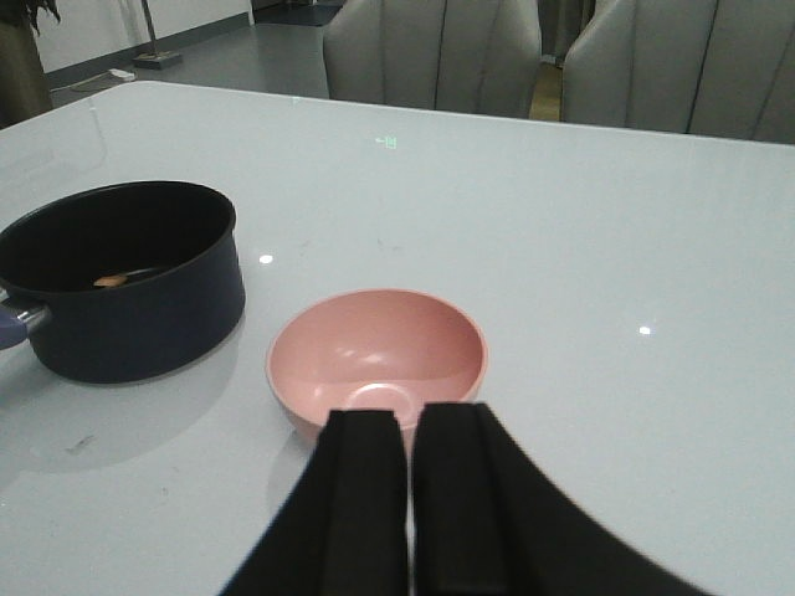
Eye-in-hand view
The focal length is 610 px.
end effector lateral offset to the pot at [150, 279]: 161mm left
the pot at [150, 279] camera range: 395mm
